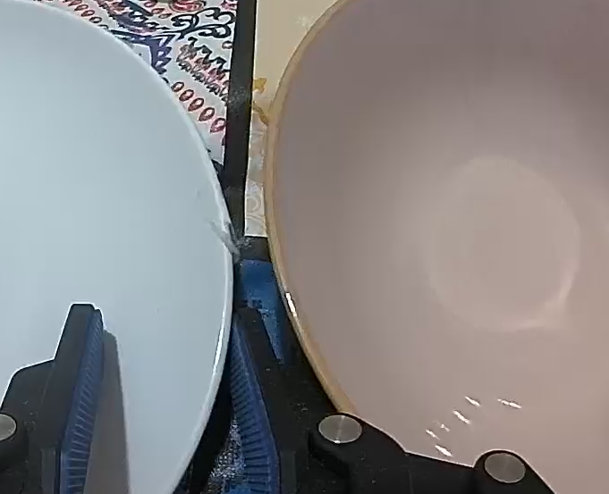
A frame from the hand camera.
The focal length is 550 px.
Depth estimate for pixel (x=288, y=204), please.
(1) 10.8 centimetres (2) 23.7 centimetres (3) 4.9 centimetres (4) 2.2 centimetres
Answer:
1
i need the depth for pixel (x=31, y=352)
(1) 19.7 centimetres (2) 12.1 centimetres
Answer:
2
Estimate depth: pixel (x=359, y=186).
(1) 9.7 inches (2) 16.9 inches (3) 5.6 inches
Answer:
3
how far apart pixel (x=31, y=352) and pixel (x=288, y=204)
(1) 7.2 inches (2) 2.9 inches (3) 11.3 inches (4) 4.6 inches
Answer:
2
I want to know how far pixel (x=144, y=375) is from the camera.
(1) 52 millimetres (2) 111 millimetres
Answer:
2
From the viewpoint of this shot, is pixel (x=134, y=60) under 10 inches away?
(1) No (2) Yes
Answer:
2
